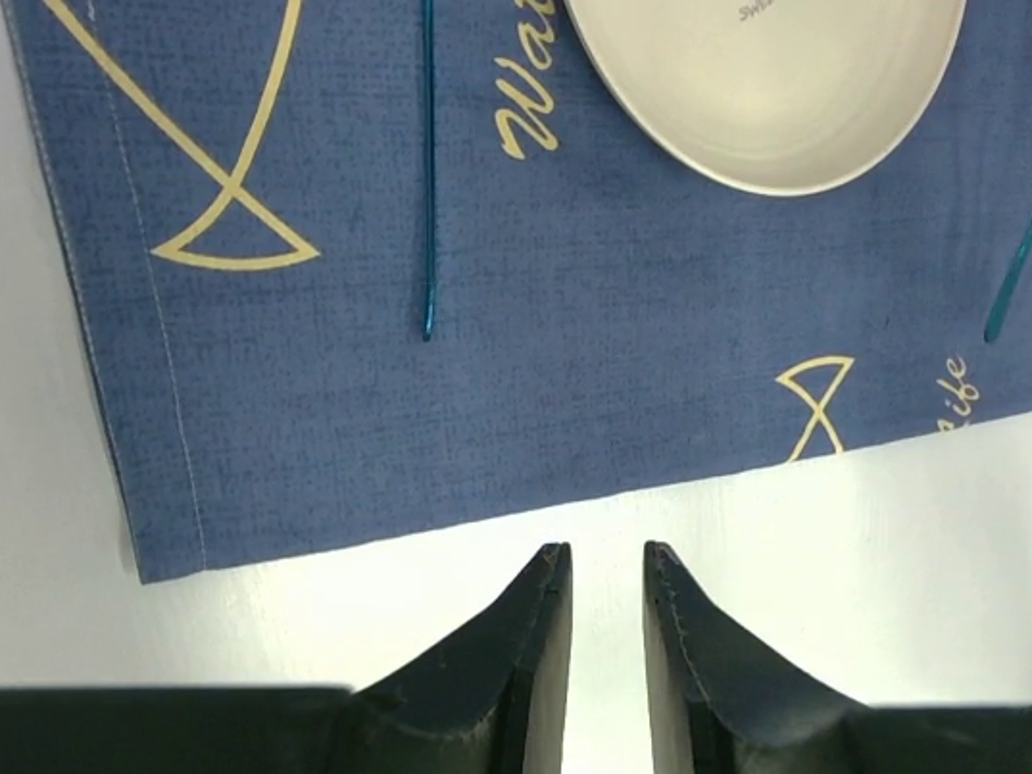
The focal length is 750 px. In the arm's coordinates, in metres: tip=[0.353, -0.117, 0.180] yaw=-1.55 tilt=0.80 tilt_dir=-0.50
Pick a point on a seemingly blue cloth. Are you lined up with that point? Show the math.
Seemingly blue cloth: at (652, 325)
Where the gripper would land if lowered vertically: (421, 440)
Offset right in the picture ≈ 0.101 m
Offset up in the picture ≈ 0.043 m
Picture right, in the arm's axes = (cos(yaw), sin(yaw)) = (cos(-1.55), sin(-1.55)) = (0.021, -1.000)
Picture up, in the arm's axes = (-sin(yaw), cos(yaw)) = (1.000, 0.021)
Move = offset right * picture right + offset up * picture up = 0.101 * (0.021, -1.000) + 0.043 * (1.000, 0.021) = (0.045, -0.100) m
Goal = tip + move = (0.353, -0.117) + (0.045, -0.100) = (0.398, -0.217) m
Length of the move = sqrt(0.045^2 + (-0.100)^2) = 0.110 m
Lined up (within 0.02 m)? 0.110 >= 0.02, so no
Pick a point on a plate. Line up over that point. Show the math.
Plate: at (779, 96)
Where the gripper would land if lowered vertically: (421, 440)
Offset right in the picture ≈ 0.156 m
Offset up in the picture ≈ 0.138 m
Picture right, in the arm's axes = (cos(yaw), sin(yaw)) = (cos(-1.55), sin(-1.55)) = (0.021, -1.000)
Picture up, in the arm's axes = (-sin(yaw), cos(yaw)) = (1.000, 0.021)
Move = offset right * picture right + offset up * picture up = 0.156 * (0.021, -1.000) + 0.138 * (1.000, 0.021) = (0.141, -0.153) m
Goal = tip + move = (0.353, -0.117) + (0.141, -0.153) = (0.494, -0.270) m
Length of the move = sqrt(0.141^2 + (-0.153)^2) = 0.208 m
Lined up already (within 0.02 m)? 0.208 >= 0.02, so no
